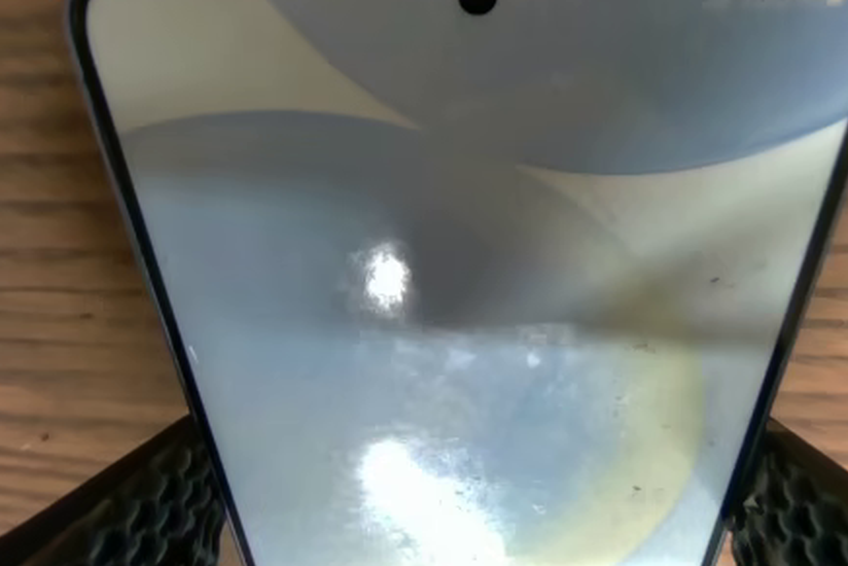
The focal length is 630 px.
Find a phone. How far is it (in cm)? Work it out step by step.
Pixel: (481, 141)
Edge pixels: (139, 255), (824, 247)
Apparent size = √((824 − 139)² + (255 − 247)²) = 685 px
Physical size ≈ 8.1 cm
Distance from the camera = focal length × physical size / apparent size = 630 × 8.1 / 685 = 7.4 cm
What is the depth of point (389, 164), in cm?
7.0
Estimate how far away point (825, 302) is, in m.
0.093
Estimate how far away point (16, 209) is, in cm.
8.9
